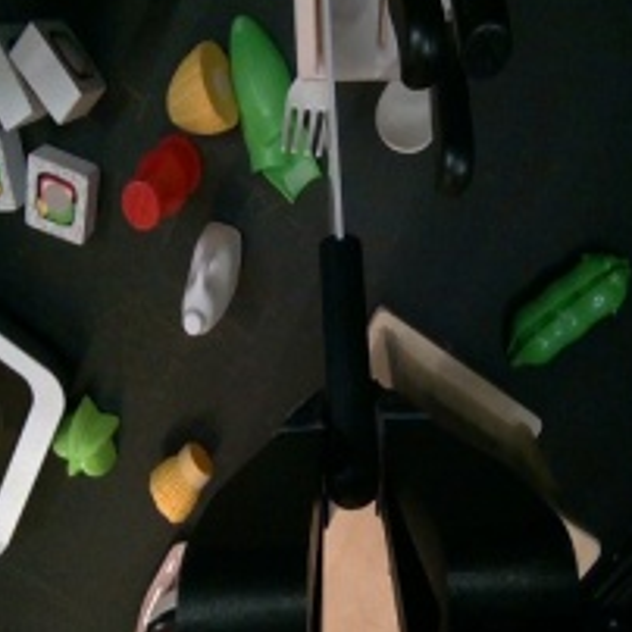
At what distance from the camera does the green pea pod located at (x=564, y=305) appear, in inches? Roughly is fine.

13 in or so.

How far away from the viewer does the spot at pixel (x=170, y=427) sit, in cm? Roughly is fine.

Roughly 40 cm from the viewpoint.

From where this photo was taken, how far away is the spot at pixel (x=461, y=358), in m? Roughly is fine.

It's roughly 0.37 m from the lens.

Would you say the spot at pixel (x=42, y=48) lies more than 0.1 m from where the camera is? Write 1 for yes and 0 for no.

1

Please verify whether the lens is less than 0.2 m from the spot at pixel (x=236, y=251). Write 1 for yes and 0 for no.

0

